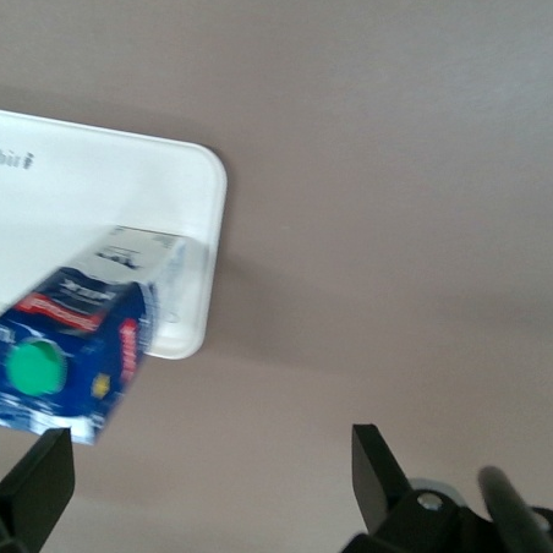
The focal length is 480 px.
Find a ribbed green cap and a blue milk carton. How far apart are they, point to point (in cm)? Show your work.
Ribbed green cap: at (36, 362), depth ≈ 27.2 cm
Blue milk carton: at (74, 339), depth ≈ 28.1 cm
Offset across the image ≈ 2.2 cm
Depth offset = 28.1 − 27.2 = 0.9 cm
Total distance = √(offset across the image² + depth offset²) = √(2.2² + 0.9²) = 2.4 cm
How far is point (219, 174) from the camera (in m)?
0.431
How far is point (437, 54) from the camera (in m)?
0.384
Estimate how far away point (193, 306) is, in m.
0.476
